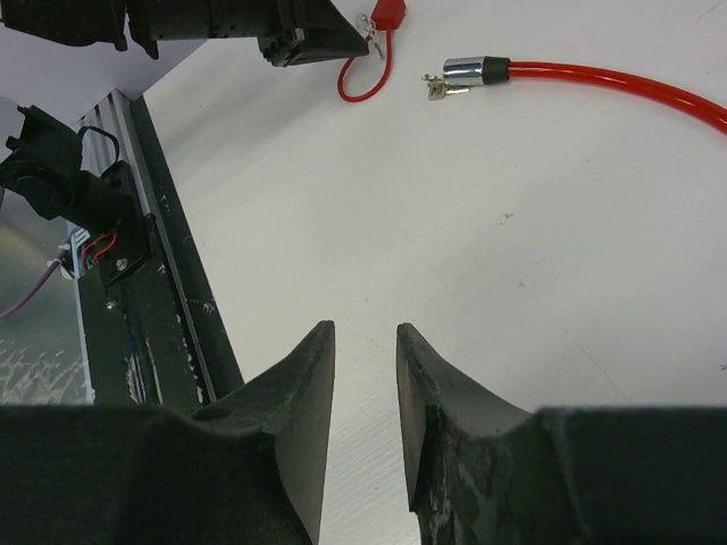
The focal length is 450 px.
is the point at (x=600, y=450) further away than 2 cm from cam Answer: yes
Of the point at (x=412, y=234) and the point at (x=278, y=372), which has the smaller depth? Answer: the point at (x=278, y=372)
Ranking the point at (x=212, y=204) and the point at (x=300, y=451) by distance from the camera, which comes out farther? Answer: the point at (x=212, y=204)
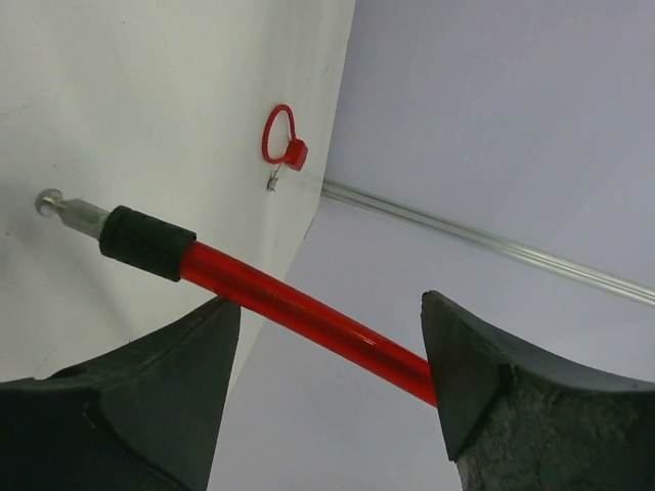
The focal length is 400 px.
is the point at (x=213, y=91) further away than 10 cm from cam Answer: yes
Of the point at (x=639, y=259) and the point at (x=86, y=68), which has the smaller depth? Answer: the point at (x=86, y=68)
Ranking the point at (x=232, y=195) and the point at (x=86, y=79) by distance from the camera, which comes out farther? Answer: the point at (x=232, y=195)
